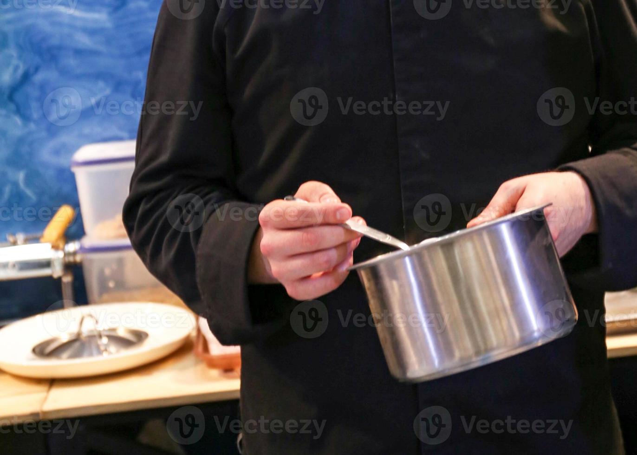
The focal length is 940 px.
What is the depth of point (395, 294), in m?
0.764
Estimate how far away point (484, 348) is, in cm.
76.3
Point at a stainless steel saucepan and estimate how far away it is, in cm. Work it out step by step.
Position in the image: (468, 297)
Opposite edges: (376, 324), (562, 271)
Span in the image = sqrt((562 - 376)**2 + (324 - 271)**2) = 193 px
True span ~ 15.6 cm
Depth = focal length * true span / span in the image = 940 * 15.6 / 193 = 76.0 cm
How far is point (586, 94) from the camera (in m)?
0.934
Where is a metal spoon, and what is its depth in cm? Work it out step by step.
Position in the image: (365, 230)
Opposite edges: (284, 197), (408, 248)
Span in the image = sqrt((408 - 284)**2 + (248 - 197)**2) = 134 px
True span ~ 11.1 cm
Depth = focal length * true span / span in the image = 940 * 11.1 / 134 = 77.9 cm
